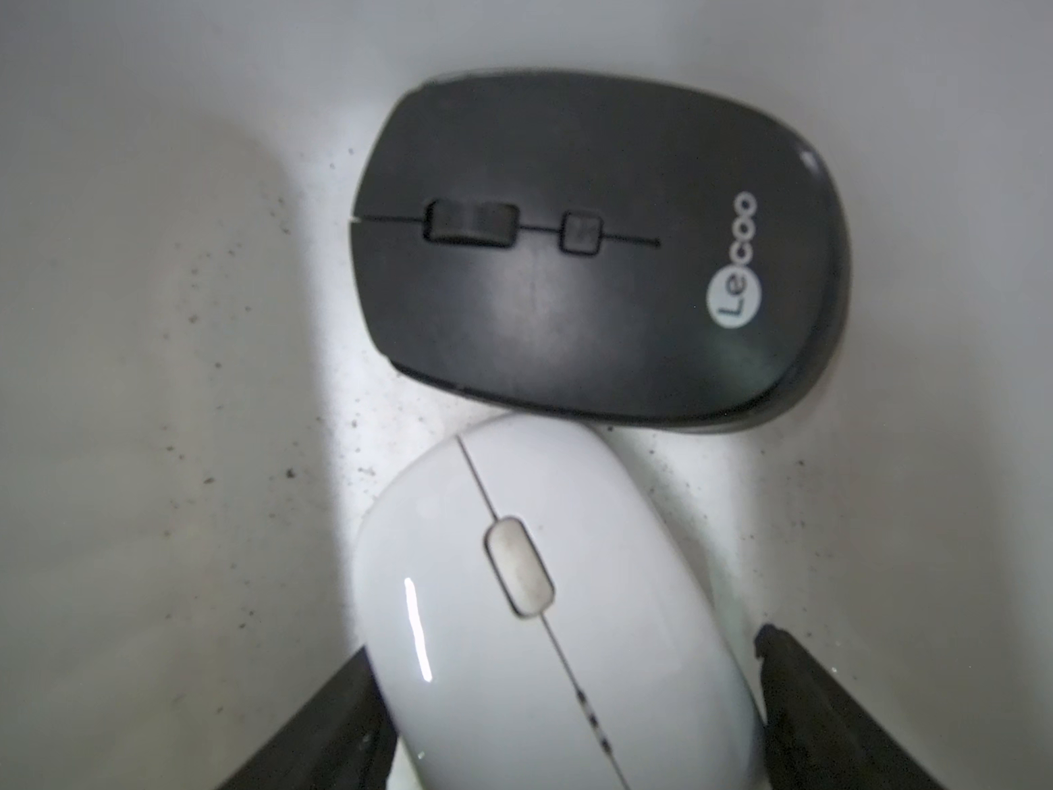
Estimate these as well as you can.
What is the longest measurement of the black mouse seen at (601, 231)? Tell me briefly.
Estimated 9.3 cm.

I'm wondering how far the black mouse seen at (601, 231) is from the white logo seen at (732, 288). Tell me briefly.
It's about 2.4 cm.

